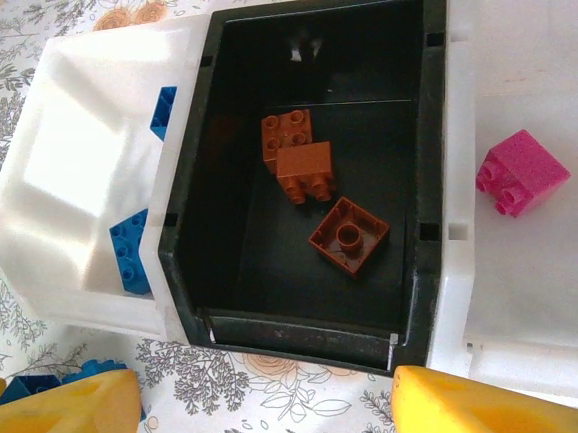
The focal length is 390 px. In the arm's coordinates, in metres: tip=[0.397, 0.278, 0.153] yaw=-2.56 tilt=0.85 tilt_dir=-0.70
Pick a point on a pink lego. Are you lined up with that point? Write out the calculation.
Pink lego: pixel (521, 172)
Going straight down, the gripper lands at: (341, 386)
Offset right in the picture ~ 0.100 m
Offset up in the picture ~ 0.094 m
Picture right, in the arm's axes = (cos(yaw), sin(yaw)) = (cos(-2.56), sin(-2.56)) = (-0.836, -0.549)
Picture up, in the arm's axes = (-sin(yaw), cos(yaw)) = (0.549, -0.836)
Move = offset right * picture right + offset up * picture up = 0.100 * (-0.836, -0.549) + 0.094 * (0.549, -0.836) = (-0.032, -0.133) m
New position = tip + move = (0.397, 0.278) + (-0.032, -0.133) = (0.365, 0.145) m
Length of the move = sqrt((-0.032)**2 + (-0.133)**2) = 0.137 m
Lined up (within 0.02 m)? 0.137 >= 0.02, so no
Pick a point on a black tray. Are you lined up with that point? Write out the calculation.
Black tray: pixel (288, 330)
Going straight down, the gripper lands at: (341, 386)
Offset right in the picture ~ -0.017 m
Offset up in the picture ~ 0.025 m
Picture right, in the arm's axes = (cos(yaw), sin(yaw)) = (cos(-2.56), sin(-2.56)) = (-0.836, -0.549)
Picture up, in the arm's axes = (-sin(yaw), cos(yaw)) = (0.549, -0.836)
Move = offset right * picture right + offset up * picture up = -0.017 * (-0.836, -0.549) + 0.025 * (0.549, -0.836) = (0.028, -0.012) m
New position = tip + move = (0.397, 0.278) + (0.028, -0.012) = (0.425, 0.266) m
Length of the move = sqrt(0.028**2 + (-0.012)**2) = 0.030 m
Lined up (within 0.02 m)? 0.030 >= 0.02, so no
